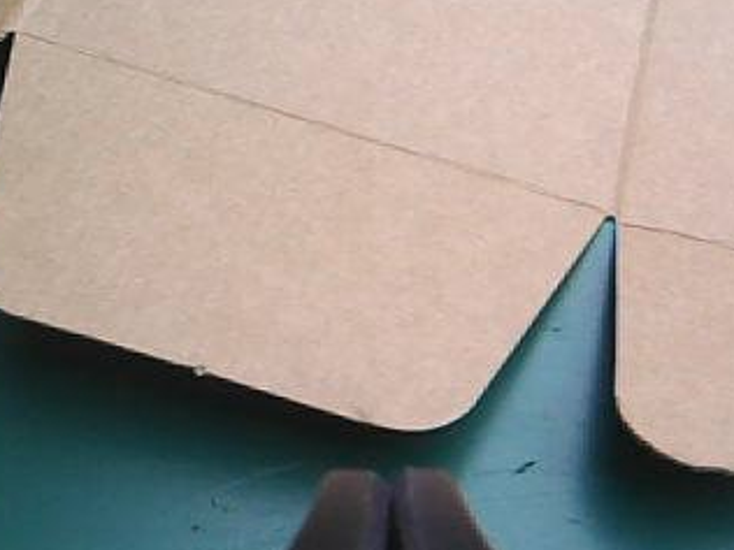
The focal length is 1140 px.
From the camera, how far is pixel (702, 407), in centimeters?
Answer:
28.3
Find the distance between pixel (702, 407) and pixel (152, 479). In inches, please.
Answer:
5.3
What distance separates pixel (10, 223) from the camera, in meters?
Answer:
0.298
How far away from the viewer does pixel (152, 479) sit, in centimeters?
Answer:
27.5
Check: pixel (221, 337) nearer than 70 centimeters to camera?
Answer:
Yes
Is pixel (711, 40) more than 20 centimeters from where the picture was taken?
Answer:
Yes
